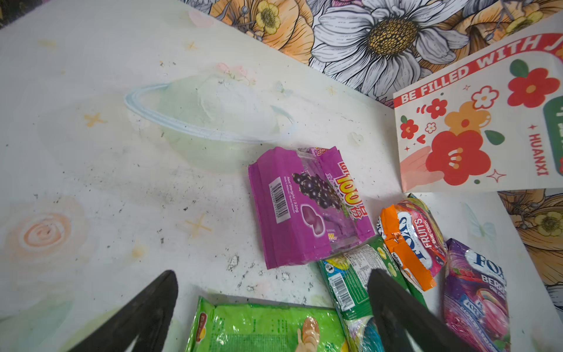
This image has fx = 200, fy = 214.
Left or right: which way does the large green snack bag at pixel 347,270 travel to reach the large green packet at pixel 229,328 in this shot? Answer: left
Would moving the gripper left take it away from the purple packet at pixel 313,219? Yes or no? Answer: yes
Looking at the photo, should the gripper move up or down to decrease its distance from the large green packet at pixel 229,328? Answer: down
After the gripper moves 0.05 metres in its pointing direction, are the fingertips beyond the point level with the large green snack bag at pixel 347,270? Yes or no? Answer: no
